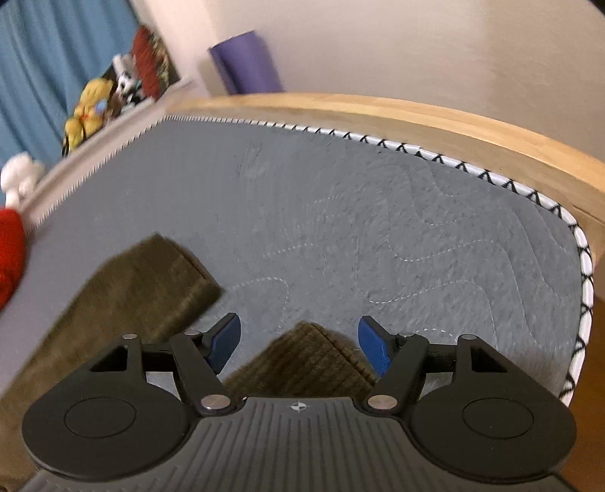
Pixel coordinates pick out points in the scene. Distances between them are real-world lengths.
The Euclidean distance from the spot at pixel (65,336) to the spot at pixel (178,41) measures 136.1cm.
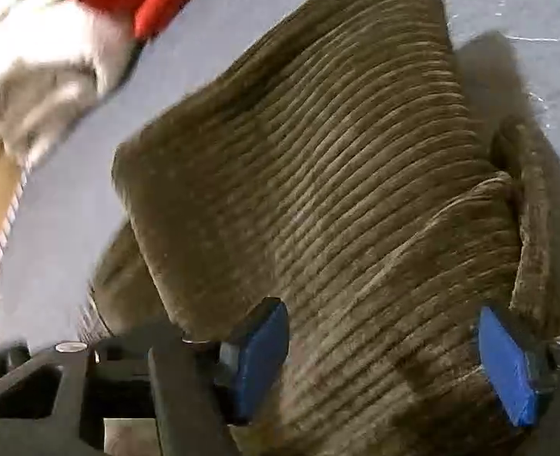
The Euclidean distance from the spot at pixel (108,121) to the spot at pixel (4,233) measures 49.4cm.
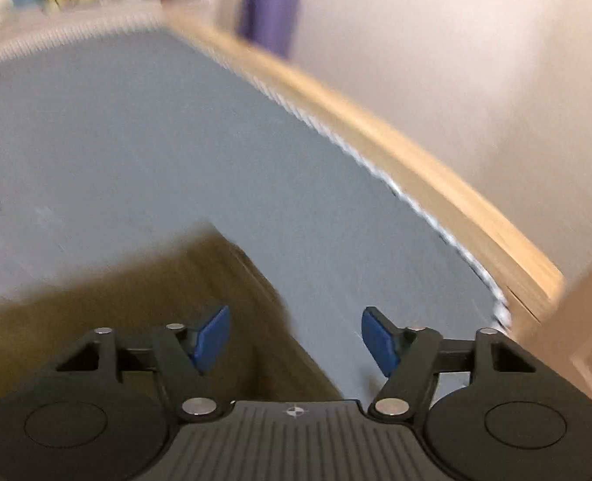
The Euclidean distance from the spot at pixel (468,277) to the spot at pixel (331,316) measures 20.0cm.
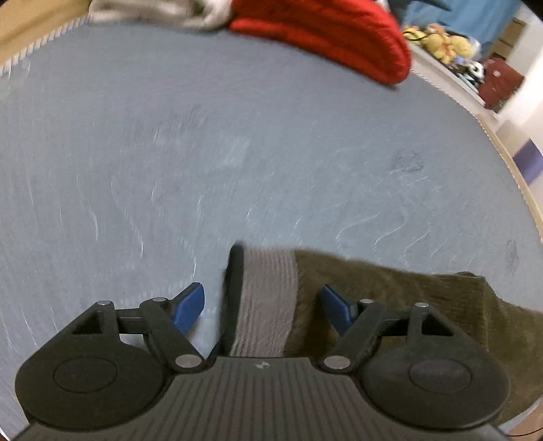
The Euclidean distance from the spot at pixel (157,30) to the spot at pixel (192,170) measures 58.7cm.
